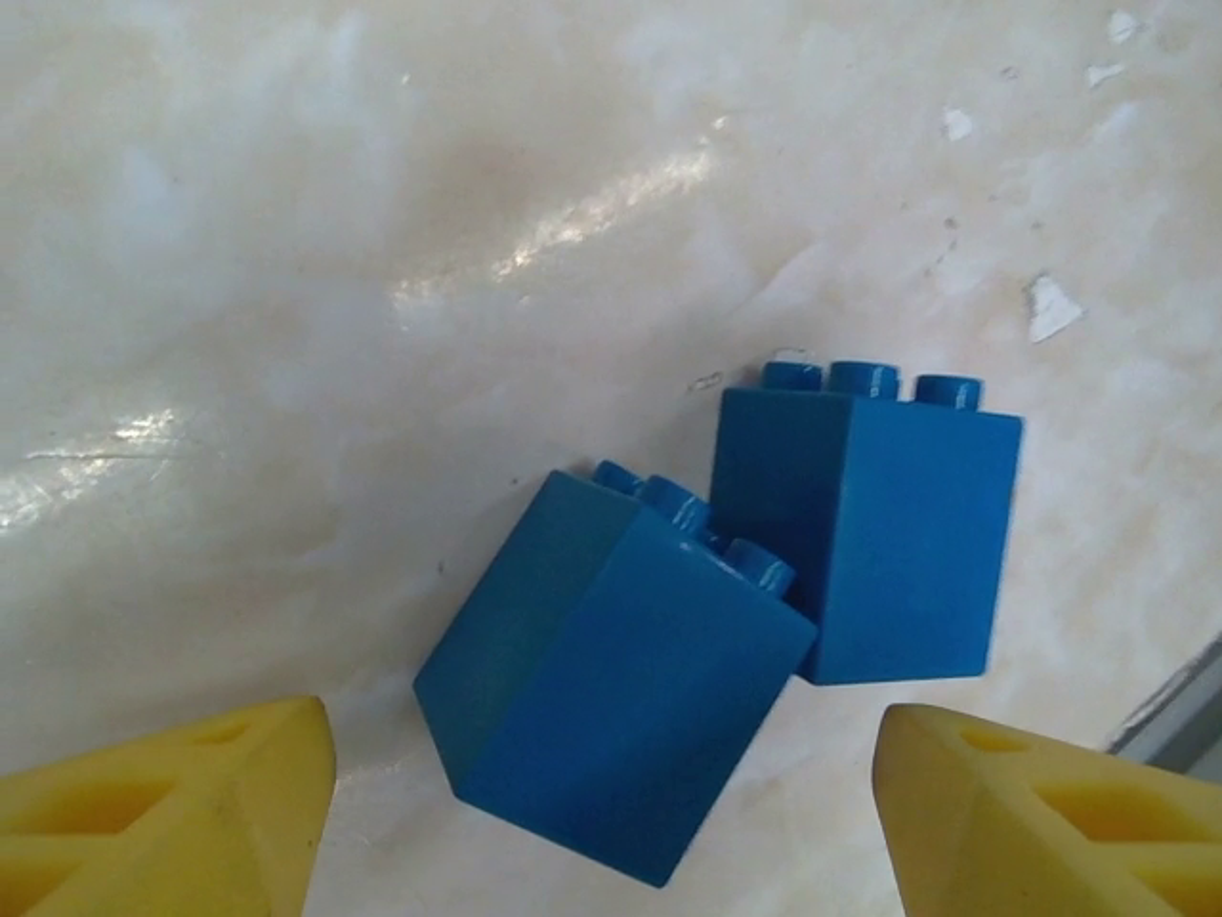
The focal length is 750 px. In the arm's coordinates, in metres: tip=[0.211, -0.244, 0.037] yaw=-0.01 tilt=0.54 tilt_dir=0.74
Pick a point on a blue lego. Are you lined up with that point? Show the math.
Blue lego: pixel (596, 692)
Going straight down, the gripper lands at: (604, 739)
Error right in the image ~ -0.004 m
Error up in the image ~ 0.009 m
Image right, in the arm's axes = (cos(yaw), sin(yaw)) = (cos(-0.01), sin(-0.01)) = (1.000, -0.010)
Image up, in the arm's axes = (-sin(yaw), cos(yaw)) = (0.010, 1.000)
Move = error right * image right + error up * image up = -0.004 * (1.000, -0.010) + 0.009 * (0.010, 1.000) = (-0.004, 0.009) m
Goal = tip + move = (0.211, -0.244) + (-0.004, 0.009) = (0.207, -0.235) m
Length of the move = sqrt((-0.004)**2 + 0.009**2) = 0.010 m
Lined up (within 0.02 m)? 0.010 < 0.02, so yes
